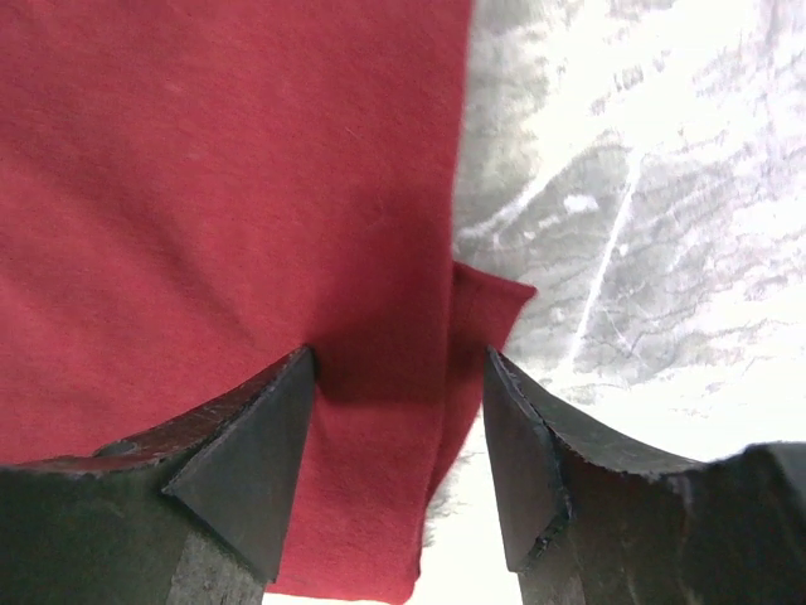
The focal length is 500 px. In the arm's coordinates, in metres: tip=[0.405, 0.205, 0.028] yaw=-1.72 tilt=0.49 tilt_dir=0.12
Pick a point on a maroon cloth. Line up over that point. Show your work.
Maroon cloth: pixel (228, 170)
Spot straight below the gripper: (397, 355)
Error right in the image ≈ -0.047 m
Error up in the image ≈ 0.056 m
Image right, in the arm's axes = (cos(yaw), sin(yaw)) = (cos(-1.72), sin(-1.72)) = (-0.149, -0.989)
Image up, in the arm's axes = (-sin(yaw), cos(yaw)) = (0.989, -0.149)
Move = error right × image right + error up × image up = -0.047 × (-0.149, -0.989) + 0.056 × (0.989, -0.149) = (0.062, 0.038) m
Goal = tip + move = (0.405, 0.205) + (0.062, 0.038) = (0.467, 0.243) m
Distance to move = √(0.062² + 0.038²) = 0.073 m
Lined up before moving (within 0.02 m)? 0.073 ≥ 0.02, so no
